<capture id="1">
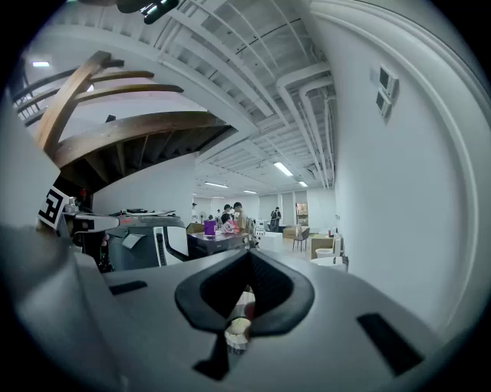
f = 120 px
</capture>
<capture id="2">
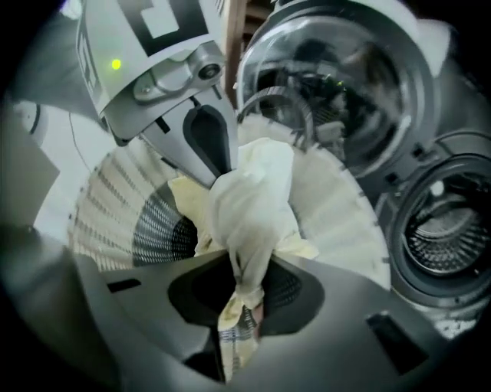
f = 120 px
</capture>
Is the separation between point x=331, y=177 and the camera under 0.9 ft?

Yes.

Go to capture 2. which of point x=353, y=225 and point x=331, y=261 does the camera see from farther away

point x=331, y=261

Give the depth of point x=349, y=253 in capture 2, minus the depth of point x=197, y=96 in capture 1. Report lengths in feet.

-2.9

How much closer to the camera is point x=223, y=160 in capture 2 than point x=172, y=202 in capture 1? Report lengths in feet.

5.9

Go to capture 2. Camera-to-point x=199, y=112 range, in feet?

0.3

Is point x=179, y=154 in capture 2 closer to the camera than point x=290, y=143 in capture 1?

Yes.

